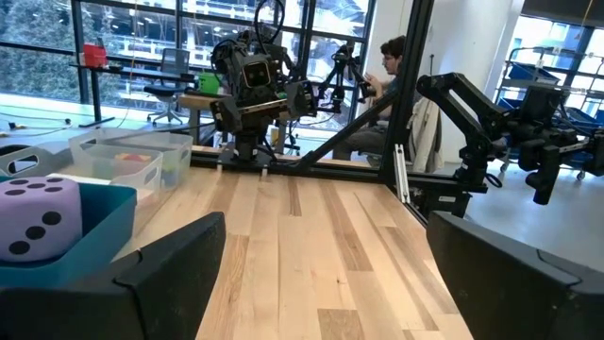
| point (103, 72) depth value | 3.753 metres |
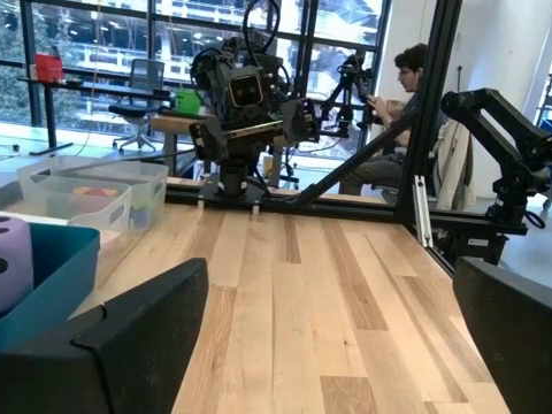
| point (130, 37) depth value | 3.922 metres |
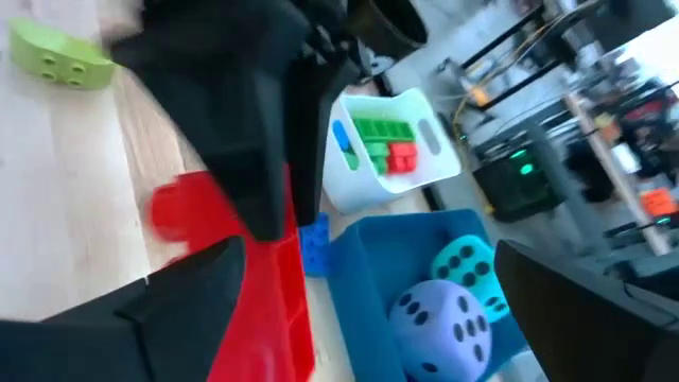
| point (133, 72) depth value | 0.112 metres |
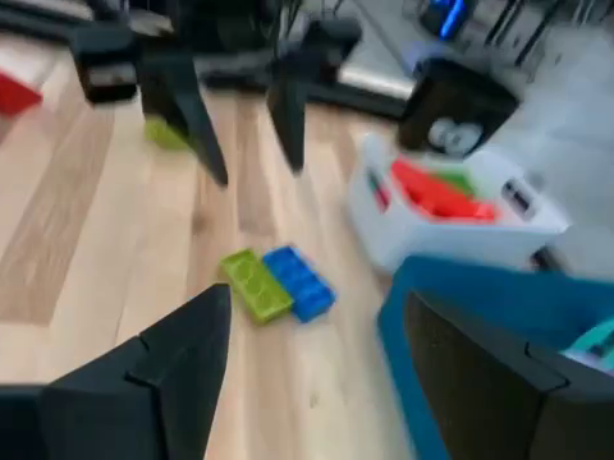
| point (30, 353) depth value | 0.248 metres |
